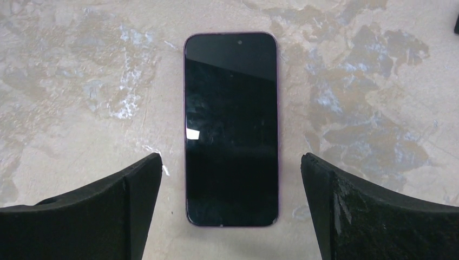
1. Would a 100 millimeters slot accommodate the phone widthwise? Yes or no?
Yes
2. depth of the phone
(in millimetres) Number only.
177
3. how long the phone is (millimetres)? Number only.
145
